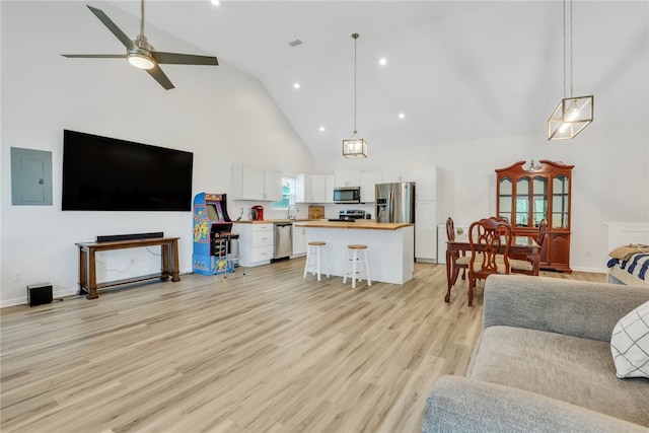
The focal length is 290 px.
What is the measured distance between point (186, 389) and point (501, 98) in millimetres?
6519

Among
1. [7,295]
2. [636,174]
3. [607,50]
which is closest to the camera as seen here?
[7,295]

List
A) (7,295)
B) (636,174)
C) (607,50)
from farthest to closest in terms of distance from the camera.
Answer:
(636,174), (607,50), (7,295)

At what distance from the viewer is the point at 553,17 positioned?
4.05m

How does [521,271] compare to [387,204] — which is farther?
[387,204]

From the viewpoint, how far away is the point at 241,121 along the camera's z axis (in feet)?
20.7

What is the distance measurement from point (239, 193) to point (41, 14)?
365 cm

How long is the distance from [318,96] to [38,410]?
651cm

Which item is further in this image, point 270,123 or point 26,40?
point 270,123

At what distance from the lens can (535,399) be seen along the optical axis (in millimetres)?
714

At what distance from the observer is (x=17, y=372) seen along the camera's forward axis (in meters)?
2.10

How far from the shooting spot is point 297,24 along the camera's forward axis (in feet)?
14.9

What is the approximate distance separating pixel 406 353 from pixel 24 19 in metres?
5.65

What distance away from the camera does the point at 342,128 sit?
290 inches

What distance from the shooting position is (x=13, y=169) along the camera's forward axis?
3434mm

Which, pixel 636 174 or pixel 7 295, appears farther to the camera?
pixel 636 174

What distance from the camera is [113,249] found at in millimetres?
4152

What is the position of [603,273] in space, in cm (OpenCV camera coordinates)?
(515, 105, 532)

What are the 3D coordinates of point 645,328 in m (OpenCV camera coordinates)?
(1.31, 0.45, 1.17)

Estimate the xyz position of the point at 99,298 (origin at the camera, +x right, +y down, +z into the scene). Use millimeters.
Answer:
(-2977, 1089, 3822)

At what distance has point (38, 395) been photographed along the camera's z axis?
184 centimetres

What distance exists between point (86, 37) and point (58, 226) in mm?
2604

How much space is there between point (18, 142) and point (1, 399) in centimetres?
311
